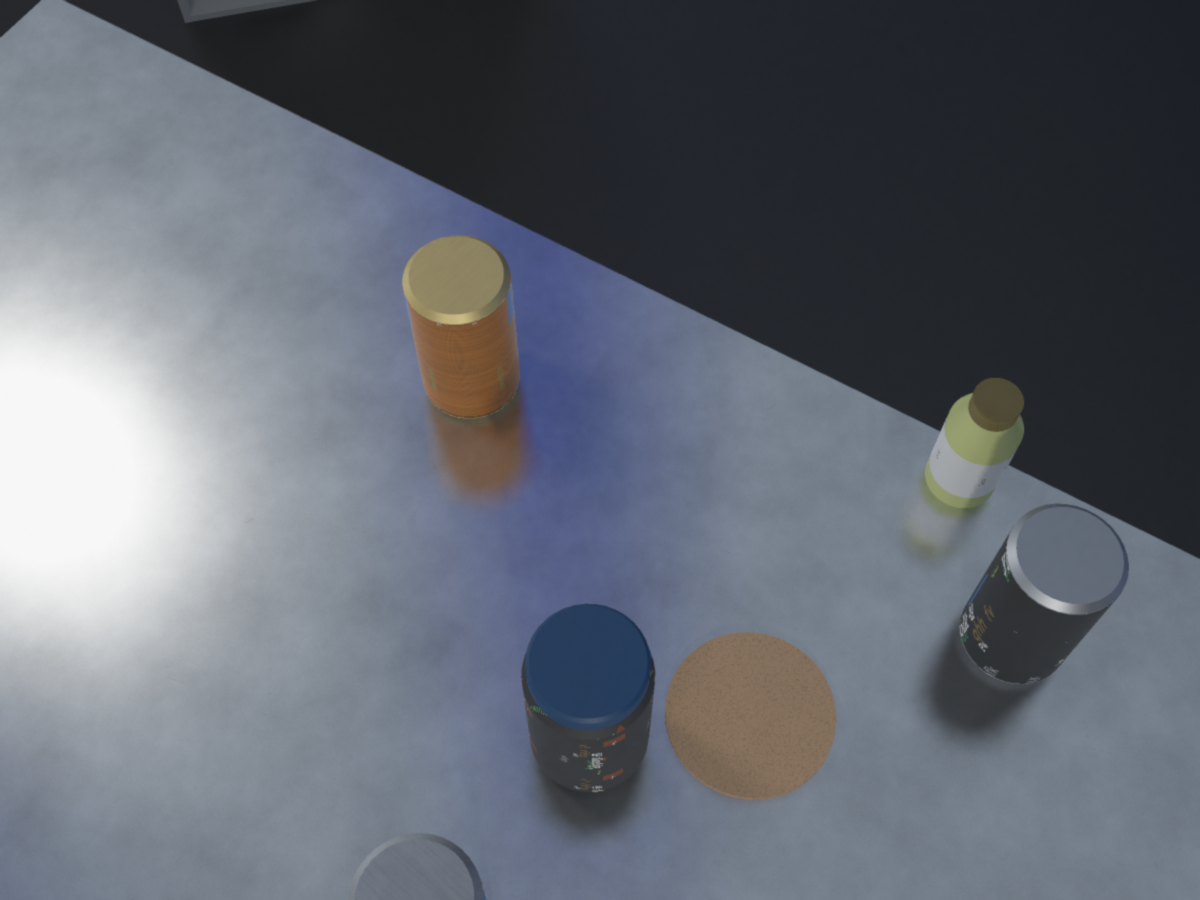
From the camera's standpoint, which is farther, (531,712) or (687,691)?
(687,691)

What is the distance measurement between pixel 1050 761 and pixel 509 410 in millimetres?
407

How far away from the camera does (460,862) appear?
68.2 centimetres

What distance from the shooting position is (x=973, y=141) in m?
2.080

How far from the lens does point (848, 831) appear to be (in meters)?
0.810

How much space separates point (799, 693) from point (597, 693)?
0.180 m

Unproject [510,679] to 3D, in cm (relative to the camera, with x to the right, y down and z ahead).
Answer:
(-5.5, 14.0, 85.4)

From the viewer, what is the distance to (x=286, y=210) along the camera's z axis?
1025 mm

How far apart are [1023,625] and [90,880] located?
1.795 feet

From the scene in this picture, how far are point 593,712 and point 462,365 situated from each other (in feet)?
0.866

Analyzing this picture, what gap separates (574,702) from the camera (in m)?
0.712

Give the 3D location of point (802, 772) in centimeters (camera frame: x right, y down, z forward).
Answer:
(11.9, 19.0, 82.3)

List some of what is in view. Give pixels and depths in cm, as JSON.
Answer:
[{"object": "can", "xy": [463, 325], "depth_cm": 83.9}, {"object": "jar", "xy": [588, 696], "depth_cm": 71.4}]

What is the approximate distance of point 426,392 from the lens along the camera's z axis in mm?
941

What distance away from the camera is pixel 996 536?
90.0 centimetres

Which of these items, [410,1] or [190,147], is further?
[410,1]

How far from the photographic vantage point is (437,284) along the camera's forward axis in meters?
0.845

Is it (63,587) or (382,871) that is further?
(63,587)
